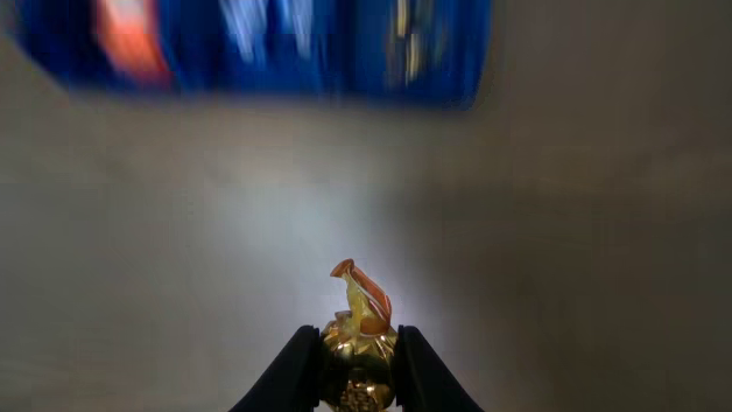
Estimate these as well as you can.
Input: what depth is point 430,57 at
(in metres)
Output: Approximately 0.258 metres.
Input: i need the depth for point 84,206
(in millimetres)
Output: That's 308 millimetres.
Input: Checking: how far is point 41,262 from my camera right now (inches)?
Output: 12.2 inches.
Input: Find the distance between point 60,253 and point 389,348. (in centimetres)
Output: Roughly 34.0 centimetres.
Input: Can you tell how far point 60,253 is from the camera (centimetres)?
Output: I'd say 31.0 centimetres.
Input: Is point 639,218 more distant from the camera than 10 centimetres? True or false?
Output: true
